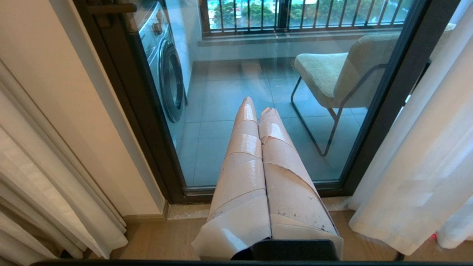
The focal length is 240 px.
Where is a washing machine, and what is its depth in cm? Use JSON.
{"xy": [155, 31], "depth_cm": 72.8}
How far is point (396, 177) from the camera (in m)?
0.883
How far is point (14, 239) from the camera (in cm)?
90.8
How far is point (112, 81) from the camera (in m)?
0.783
